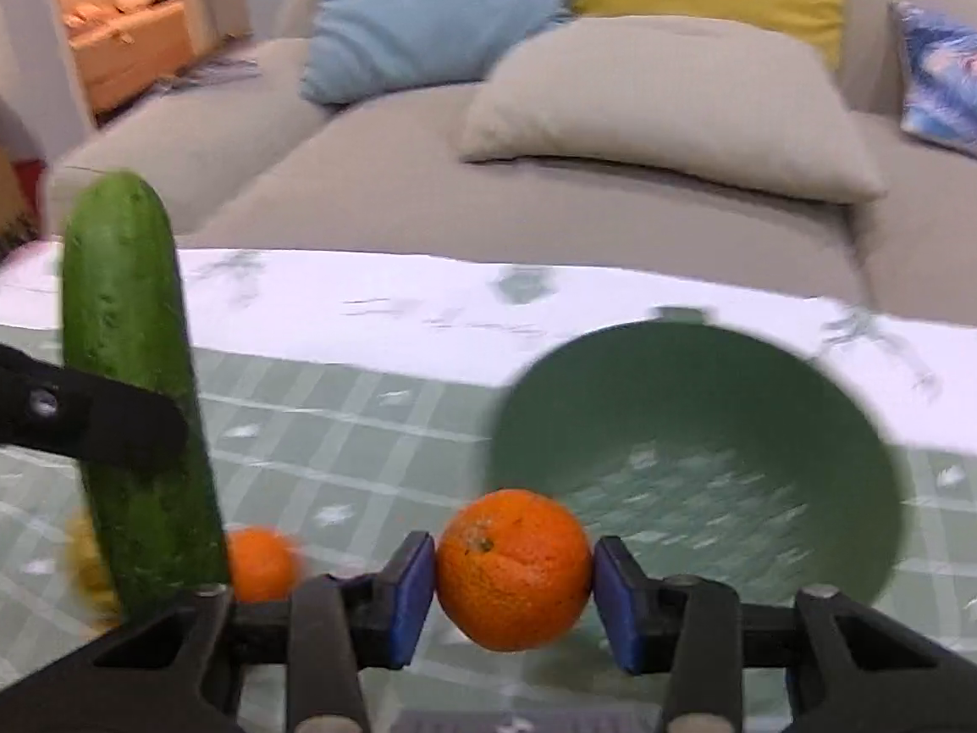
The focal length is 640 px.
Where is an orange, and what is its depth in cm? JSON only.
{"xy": [514, 556], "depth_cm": 13.1}
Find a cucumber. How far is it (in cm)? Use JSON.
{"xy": [161, 537], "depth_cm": 13.2}
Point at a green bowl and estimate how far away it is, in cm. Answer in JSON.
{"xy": [697, 441], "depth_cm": 35.8}
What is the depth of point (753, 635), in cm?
8.7
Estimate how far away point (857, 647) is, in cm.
7.6
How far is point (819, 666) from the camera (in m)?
0.067
